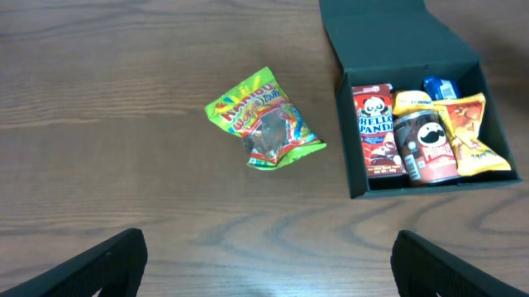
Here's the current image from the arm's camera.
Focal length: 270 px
- State whether the blue packet seen at <441, 89> appears left or right of the gripper. Answer in a sentence.
- Relative to the gripper, the blue packet seen at <441, 89> is on the right.
- Determine, in the wrist camera frame, whether the TCP must shift up or down to point straight at the box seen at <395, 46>. Answer in a sentence.
- Seen from the hand camera, aiming at the box calls for a shift up.
- Is the separation between the yellow snack packet seen at <461, 110> and the tool tip below 36 in?
- Yes
- Estimate how far the box sits to the left or right of the gripper tips. Roughly is fine. Answer in a sentence.
- I need to move sideways to line up with the box, and the move is 8 in to the right.
